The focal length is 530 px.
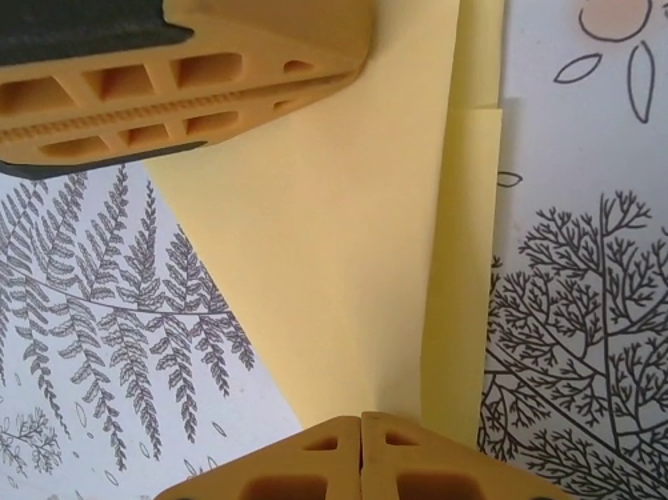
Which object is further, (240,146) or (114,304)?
(114,304)

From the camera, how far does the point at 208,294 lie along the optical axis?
0.130 metres

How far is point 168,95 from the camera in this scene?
7.7 centimetres

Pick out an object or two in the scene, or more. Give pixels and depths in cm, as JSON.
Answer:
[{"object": "paper", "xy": [331, 226], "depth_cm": 10.3}]

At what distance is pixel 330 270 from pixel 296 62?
4.0cm

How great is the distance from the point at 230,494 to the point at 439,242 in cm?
5.1

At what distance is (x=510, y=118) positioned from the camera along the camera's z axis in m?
0.084

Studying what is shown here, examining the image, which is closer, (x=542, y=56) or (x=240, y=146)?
(x=542, y=56)

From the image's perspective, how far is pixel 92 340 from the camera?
162 millimetres

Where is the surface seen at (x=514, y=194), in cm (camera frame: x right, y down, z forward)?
(3.0, -0.9, 8.5)

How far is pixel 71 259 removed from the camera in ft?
0.537

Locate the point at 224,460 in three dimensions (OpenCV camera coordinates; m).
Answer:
(-0.028, 0.054, 0.134)

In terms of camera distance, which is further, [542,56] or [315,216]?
[315,216]

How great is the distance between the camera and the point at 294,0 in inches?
2.80

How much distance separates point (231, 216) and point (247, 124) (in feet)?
0.082

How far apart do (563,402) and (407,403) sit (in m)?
0.028

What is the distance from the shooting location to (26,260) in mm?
180

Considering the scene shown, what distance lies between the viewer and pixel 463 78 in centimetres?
8.5
